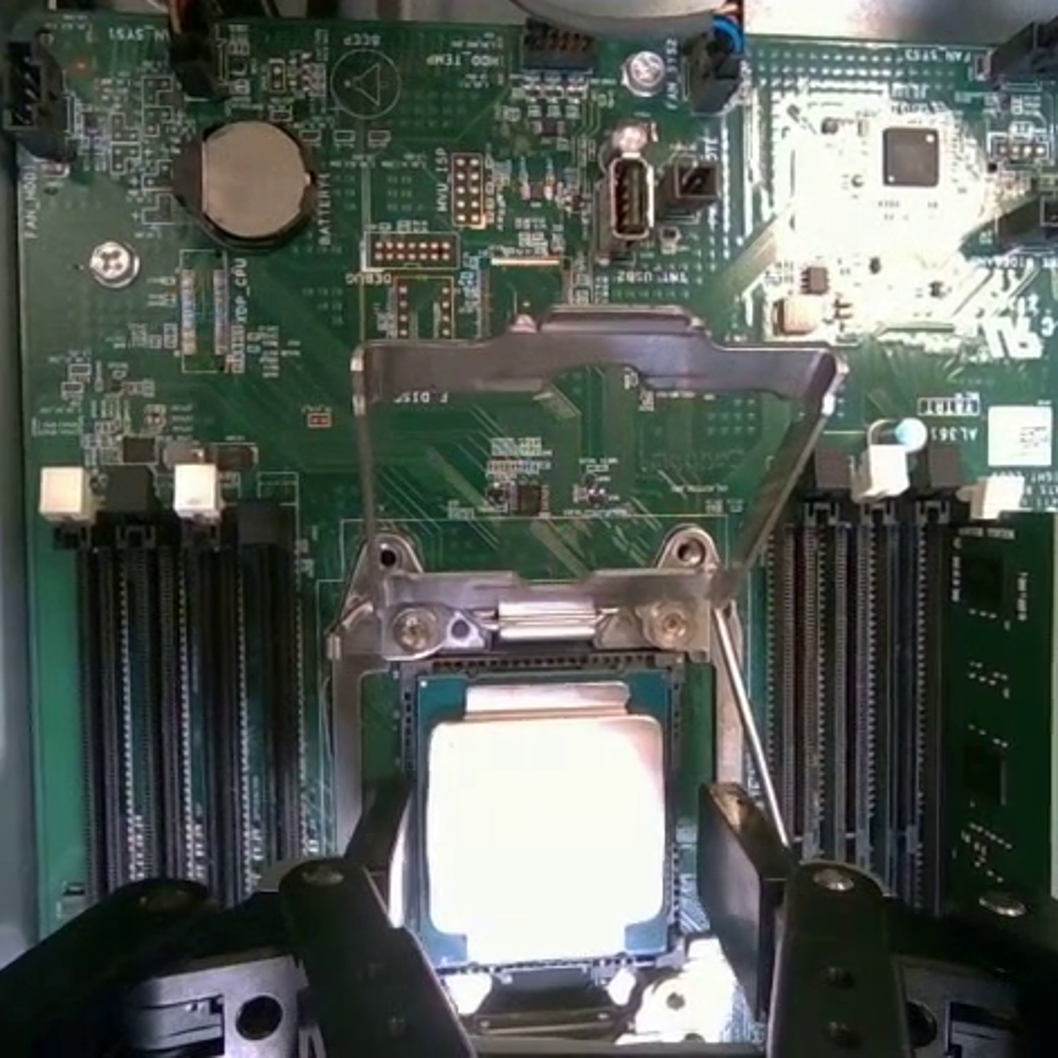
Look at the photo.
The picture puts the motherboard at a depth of 15.6 centimetres.
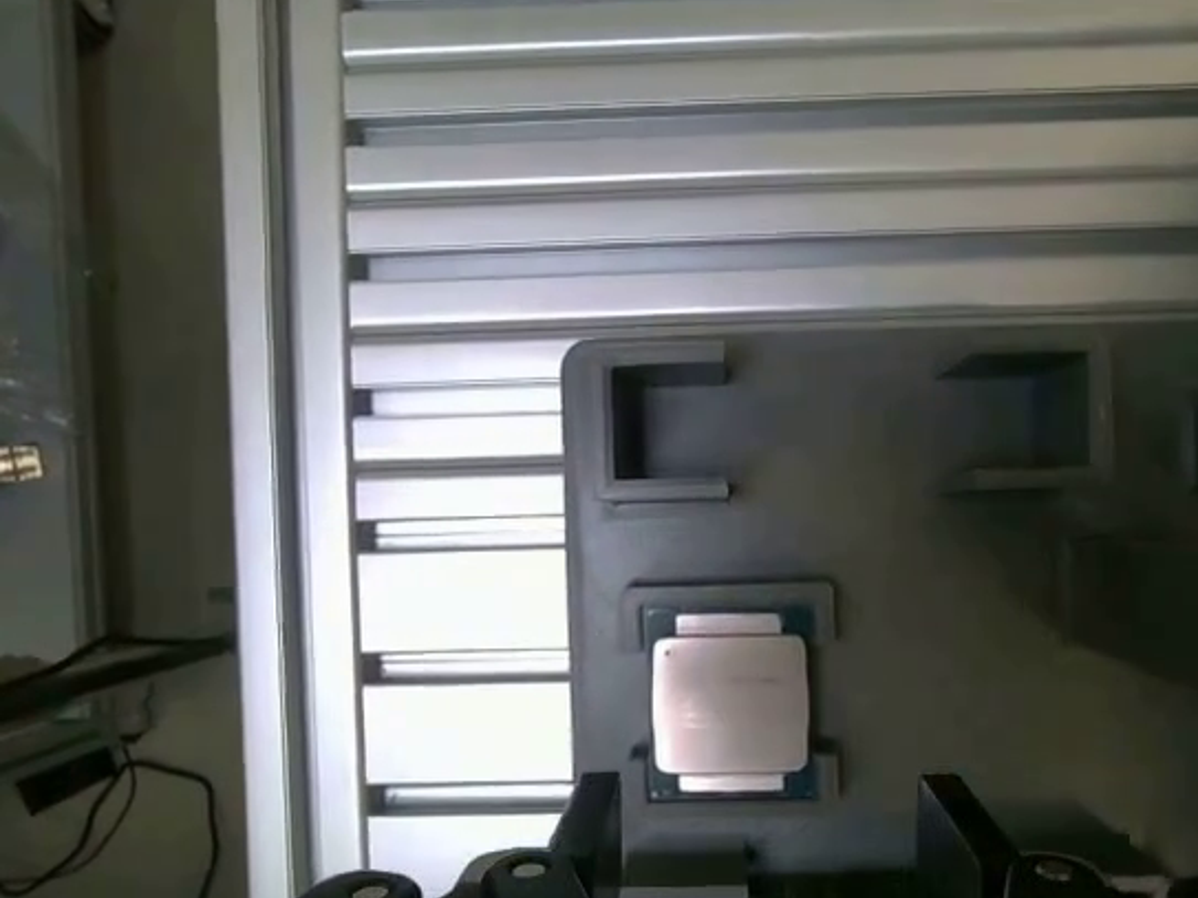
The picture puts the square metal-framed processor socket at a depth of 23.3 centimetres.
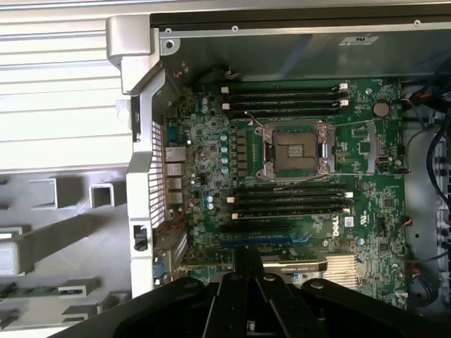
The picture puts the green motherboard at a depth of 35.8 centimetres.
